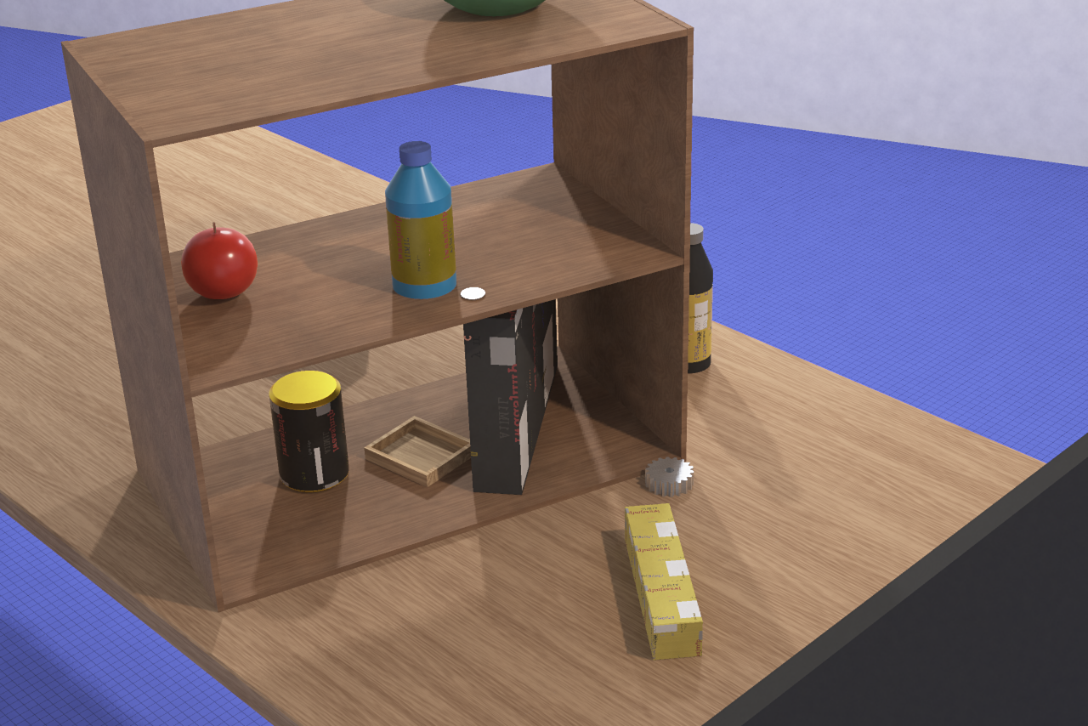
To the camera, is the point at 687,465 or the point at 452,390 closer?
the point at 687,465

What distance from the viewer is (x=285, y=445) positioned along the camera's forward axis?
1749 mm

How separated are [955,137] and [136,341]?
3454mm

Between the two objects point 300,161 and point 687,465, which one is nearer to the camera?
point 687,465

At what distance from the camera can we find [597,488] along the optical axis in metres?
1.78

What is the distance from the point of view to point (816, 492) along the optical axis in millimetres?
1761

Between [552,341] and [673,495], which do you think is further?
[552,341]

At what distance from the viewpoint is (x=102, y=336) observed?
2.10 metres

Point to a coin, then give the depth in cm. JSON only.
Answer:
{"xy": [473, 293], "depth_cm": 163.6}

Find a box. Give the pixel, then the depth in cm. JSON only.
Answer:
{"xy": [663, 582], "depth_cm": 157.1}

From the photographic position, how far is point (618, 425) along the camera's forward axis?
1.87m

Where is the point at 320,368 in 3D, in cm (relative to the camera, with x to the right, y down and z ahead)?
(-26.7, 0.7, 201.2)

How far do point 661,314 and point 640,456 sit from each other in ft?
0.52

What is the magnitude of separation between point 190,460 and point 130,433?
1.253 feet

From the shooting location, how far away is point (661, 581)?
1572mm

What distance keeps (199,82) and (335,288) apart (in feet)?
0.86

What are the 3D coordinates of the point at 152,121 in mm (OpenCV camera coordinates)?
(-327, -201, 1410)

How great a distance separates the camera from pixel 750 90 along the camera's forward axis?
4847 mm

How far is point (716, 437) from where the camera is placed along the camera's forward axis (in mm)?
1858
